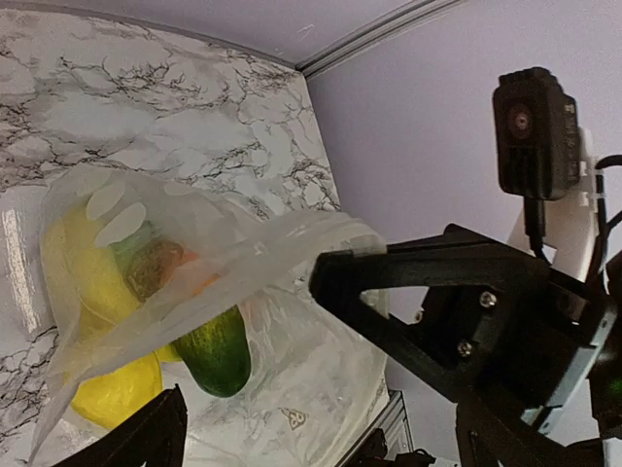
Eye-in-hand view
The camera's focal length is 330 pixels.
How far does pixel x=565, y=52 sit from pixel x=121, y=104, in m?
~0.649 metres
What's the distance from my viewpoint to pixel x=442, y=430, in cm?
Its depth is about 61.3 centimetres.
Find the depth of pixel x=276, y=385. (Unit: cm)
40.2 centimetres or so.
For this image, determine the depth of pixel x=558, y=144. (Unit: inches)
Roughly 3.8 inches.
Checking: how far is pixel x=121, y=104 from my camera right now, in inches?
About 12.0 inches.
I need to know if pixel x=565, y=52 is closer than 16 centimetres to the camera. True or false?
False
